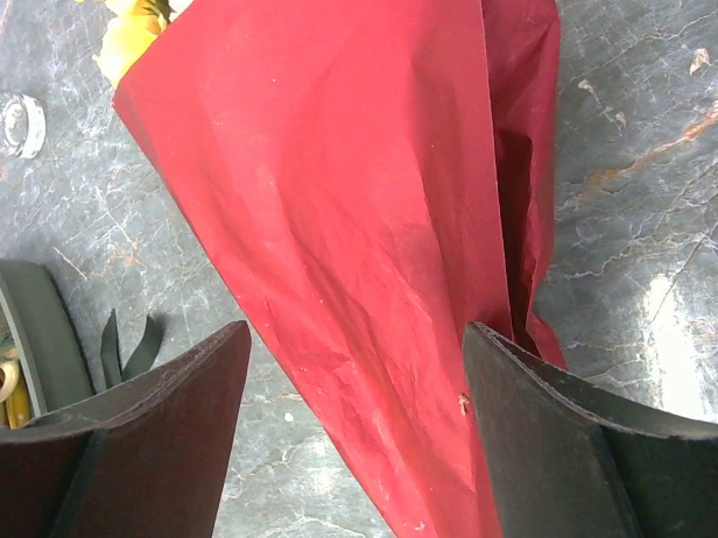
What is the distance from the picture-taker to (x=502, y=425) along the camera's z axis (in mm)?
109

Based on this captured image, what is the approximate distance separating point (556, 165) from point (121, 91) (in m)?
0.255

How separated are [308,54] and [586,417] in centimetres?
18.2

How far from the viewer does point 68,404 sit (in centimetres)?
42.9

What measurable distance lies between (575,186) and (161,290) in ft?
1.122

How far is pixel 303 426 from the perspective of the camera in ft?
1.099

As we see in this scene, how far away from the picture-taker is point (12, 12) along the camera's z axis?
508mm

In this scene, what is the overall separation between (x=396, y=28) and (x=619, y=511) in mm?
165

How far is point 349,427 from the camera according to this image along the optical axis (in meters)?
0.251

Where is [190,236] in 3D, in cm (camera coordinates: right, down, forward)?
(-14.2, -2.7, 38.4)

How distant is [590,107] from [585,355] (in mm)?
130

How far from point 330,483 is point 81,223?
360 millimetres

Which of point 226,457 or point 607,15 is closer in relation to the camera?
point 226,457

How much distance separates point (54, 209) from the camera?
48.7cm

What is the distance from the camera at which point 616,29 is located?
0.224 m

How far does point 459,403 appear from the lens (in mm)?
207

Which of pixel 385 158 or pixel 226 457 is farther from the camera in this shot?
pixel 385 158

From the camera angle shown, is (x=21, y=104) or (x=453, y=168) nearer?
(x=453, y=168)

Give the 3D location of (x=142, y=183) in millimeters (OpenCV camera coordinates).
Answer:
(-196, -78, 412)

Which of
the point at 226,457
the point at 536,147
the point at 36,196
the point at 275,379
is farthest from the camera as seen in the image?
the point at 36,196

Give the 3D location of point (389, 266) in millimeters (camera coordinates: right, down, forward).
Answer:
(14, -1, 209)

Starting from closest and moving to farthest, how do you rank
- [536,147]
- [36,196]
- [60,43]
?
[536,147] < [60,43] < [36,196]

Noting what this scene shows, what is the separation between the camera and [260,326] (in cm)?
27.5
